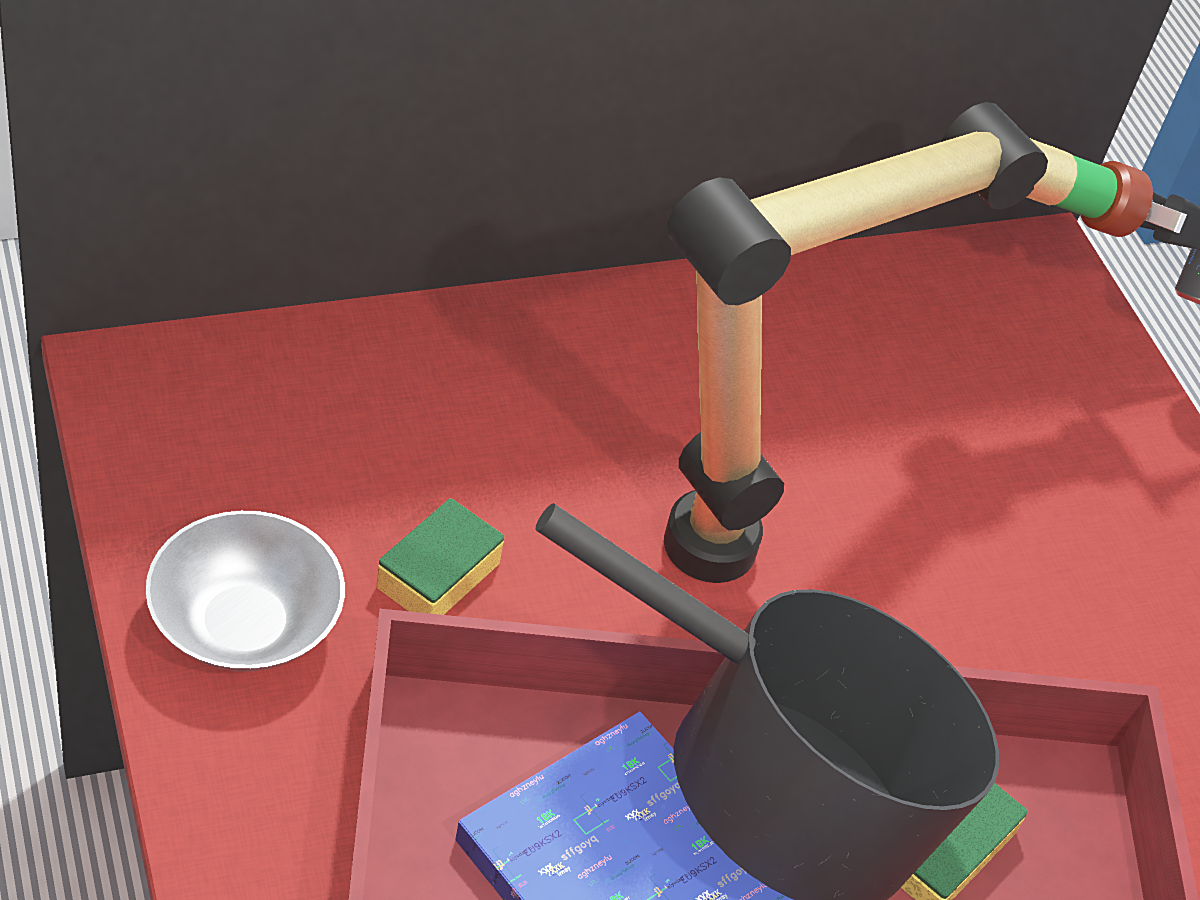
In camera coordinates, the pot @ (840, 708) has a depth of 5.2 ft.
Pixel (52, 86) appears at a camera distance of 5.2 ft.
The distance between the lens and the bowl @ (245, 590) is 5.4 ft.
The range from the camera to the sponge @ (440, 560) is 5.4 ft.
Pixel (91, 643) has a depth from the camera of 7.0 ft.
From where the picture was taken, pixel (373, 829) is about 5.0 ft away.
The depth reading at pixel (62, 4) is 5.0 ft.
